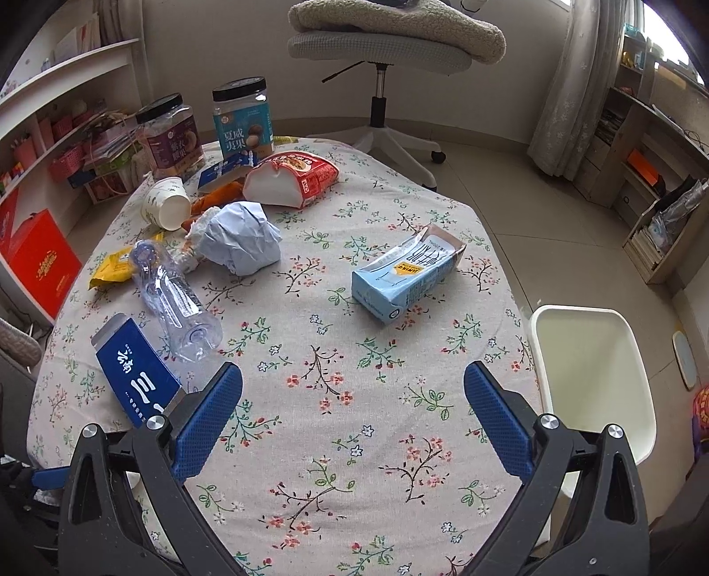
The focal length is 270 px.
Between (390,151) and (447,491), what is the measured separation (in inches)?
40.47

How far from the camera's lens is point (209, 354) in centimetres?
21.4

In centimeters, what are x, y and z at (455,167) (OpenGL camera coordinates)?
(48.5, 59.1, -116.3)

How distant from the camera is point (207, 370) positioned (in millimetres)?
205

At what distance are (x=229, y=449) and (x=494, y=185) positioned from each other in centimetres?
137.0

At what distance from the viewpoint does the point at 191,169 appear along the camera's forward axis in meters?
0.40

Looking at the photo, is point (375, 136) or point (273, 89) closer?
point (375, 136)

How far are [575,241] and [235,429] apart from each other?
145.4cm

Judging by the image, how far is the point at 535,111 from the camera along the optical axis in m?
1.02

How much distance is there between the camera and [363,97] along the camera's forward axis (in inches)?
41.74

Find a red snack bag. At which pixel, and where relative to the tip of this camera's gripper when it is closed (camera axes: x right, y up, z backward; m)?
(292, 179), offset (-0.082, 0.180, -0.199)

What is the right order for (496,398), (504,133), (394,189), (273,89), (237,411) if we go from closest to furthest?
(496,398) → (237,411) → (394,189) → (273,89) → (504,133)

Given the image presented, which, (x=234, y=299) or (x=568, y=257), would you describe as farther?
(x=568, y=257)

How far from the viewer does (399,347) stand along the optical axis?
0.25 meters

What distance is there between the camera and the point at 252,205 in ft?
0.85

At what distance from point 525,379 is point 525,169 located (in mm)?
1382

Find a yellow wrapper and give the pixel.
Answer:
(111, 268)

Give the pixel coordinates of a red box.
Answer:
[40,265]

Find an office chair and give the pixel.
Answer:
(380, 48)

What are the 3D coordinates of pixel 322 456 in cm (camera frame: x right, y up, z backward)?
(-2.4, -12.5, -17.8)

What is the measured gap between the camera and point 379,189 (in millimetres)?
412

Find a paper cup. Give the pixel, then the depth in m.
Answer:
[165,204], 0.290 m

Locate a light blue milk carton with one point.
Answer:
(406, 276)
